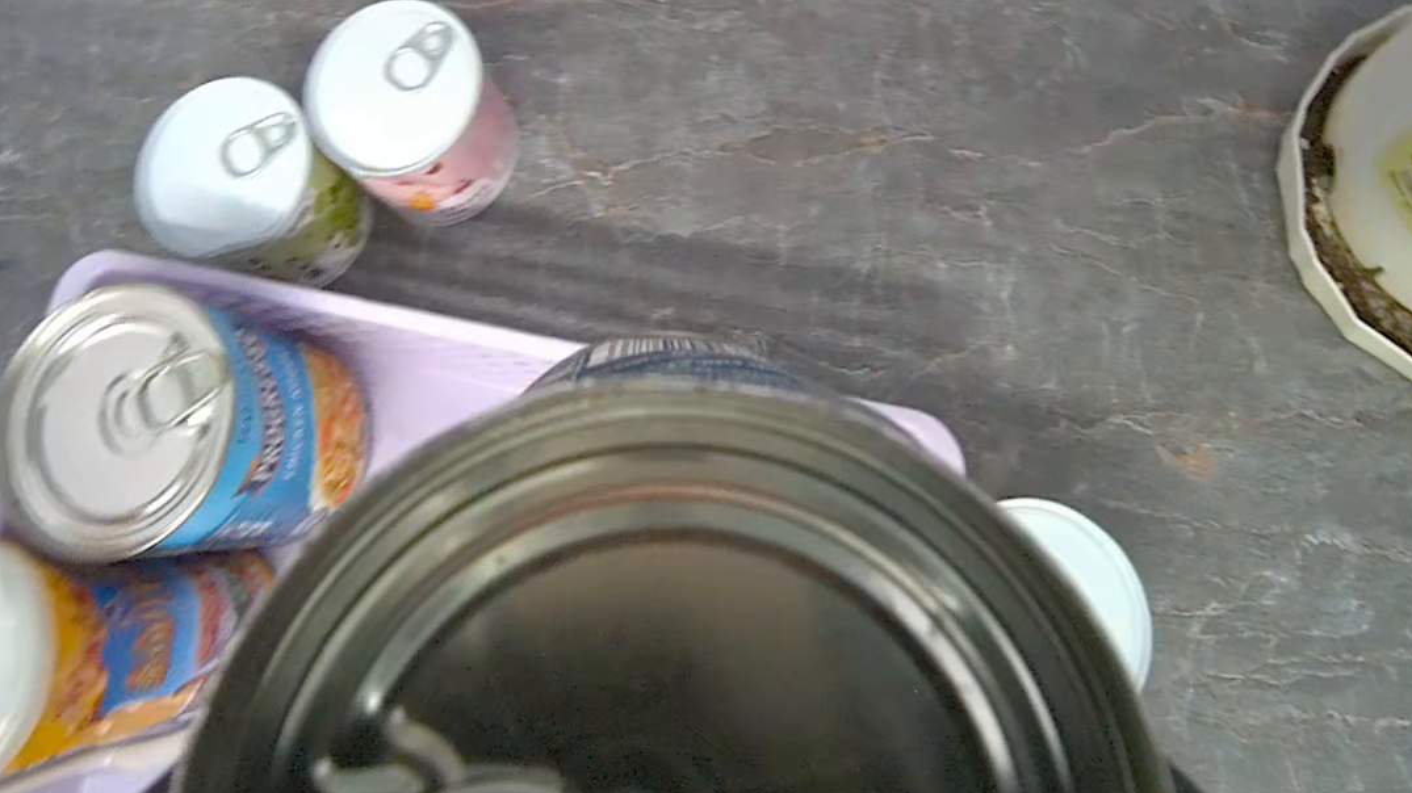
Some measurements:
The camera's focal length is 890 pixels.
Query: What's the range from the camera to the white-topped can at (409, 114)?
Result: roughly 36.2 centimetres
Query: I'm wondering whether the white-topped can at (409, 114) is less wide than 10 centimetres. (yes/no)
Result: yes
